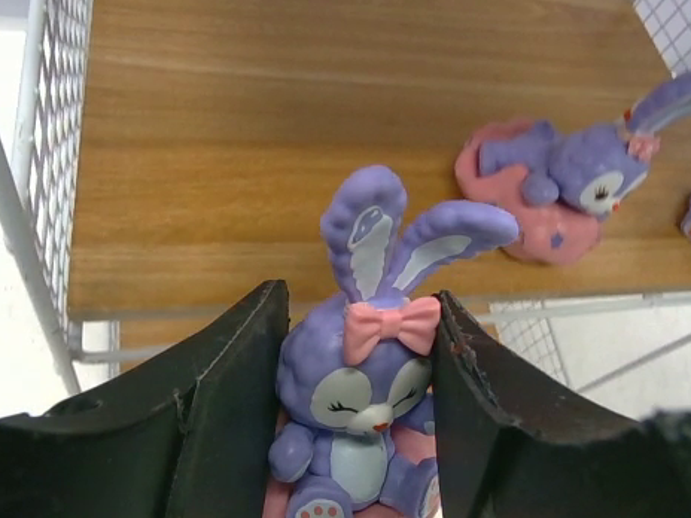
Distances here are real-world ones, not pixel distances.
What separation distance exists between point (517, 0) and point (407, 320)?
24.8 cm

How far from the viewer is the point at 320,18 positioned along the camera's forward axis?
0.840ft

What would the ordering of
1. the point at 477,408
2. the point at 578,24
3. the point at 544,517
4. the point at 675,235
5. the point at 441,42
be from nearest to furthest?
the point at 544,517, the point at 477,408, the point at 675,235, the point at 441,42, the point at 578,24

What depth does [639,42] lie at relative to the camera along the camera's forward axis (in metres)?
0.32

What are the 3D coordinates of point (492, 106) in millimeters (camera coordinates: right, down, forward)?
(66, -69, 257)

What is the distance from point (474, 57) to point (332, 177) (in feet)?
0.35

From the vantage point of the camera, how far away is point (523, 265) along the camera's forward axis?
0.22 metres

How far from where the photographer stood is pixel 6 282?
412 millimetres

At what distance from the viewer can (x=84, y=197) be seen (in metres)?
0.19

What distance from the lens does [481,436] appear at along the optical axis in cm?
6.3

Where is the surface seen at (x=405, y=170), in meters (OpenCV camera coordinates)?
(0.024, -0.035, 0.227)

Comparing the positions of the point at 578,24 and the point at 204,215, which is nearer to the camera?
the point at 204,215

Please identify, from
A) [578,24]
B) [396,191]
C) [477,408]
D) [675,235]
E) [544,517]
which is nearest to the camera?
[544,517]

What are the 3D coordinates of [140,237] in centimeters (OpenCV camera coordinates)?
(-6.4, -0.7, 18.7)

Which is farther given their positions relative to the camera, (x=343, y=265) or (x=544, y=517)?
(x=343, y=265)

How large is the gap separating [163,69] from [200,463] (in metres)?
0.18

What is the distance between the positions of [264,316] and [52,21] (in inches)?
3.62

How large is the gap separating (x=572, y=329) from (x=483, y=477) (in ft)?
1.62

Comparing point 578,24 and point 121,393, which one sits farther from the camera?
point 578,24

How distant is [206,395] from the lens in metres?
0.08

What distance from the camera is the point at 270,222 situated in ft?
0.66

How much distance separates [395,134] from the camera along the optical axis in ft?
0.77

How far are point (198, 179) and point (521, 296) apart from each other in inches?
4.86
